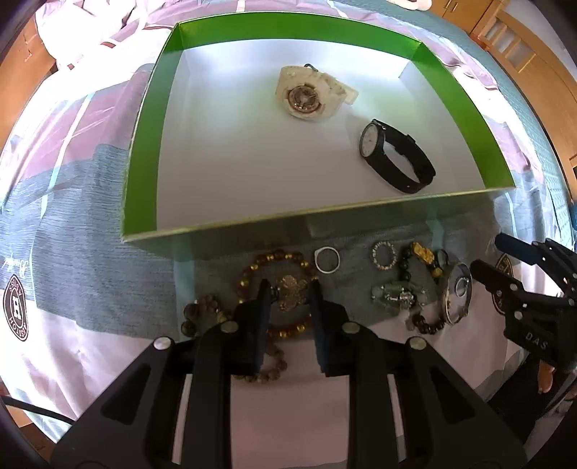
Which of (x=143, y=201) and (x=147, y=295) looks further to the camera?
(x=147, y=295)

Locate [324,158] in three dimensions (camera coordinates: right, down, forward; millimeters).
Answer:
(29, -58, 171)

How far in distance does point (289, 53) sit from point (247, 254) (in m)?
0.207

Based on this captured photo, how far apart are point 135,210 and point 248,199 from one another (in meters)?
0.084

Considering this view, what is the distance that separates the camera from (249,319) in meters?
0.084

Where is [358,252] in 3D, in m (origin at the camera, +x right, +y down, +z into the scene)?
(0.050, 0.017, 0.154)

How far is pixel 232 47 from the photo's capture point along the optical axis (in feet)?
0.525

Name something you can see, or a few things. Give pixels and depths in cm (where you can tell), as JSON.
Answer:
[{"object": "bedsheet", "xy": [108, 281], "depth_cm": 12.1}, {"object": "amber bead bracelet", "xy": [276, 289]}]

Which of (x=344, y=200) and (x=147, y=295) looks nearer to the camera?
(x=147, y=295)

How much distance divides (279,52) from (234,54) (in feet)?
0.152

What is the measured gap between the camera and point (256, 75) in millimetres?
188

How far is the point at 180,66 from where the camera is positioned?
146mm

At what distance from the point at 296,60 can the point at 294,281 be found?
0.223 m

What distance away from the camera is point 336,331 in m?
0.078

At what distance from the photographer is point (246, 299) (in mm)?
137

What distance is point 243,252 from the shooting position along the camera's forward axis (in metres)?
0.141

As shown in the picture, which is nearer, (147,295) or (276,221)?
(276,221)

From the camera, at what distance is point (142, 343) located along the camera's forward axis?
0.386ft
